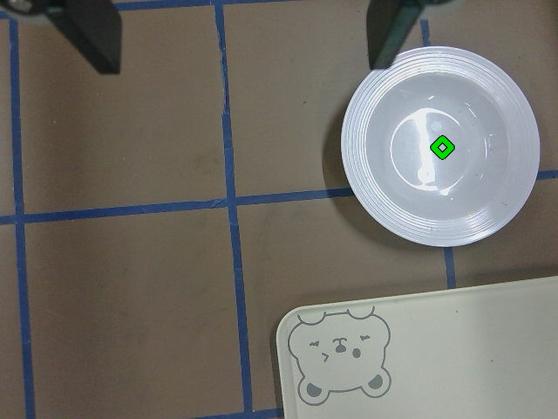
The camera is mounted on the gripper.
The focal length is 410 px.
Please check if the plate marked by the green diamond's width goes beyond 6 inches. Yep
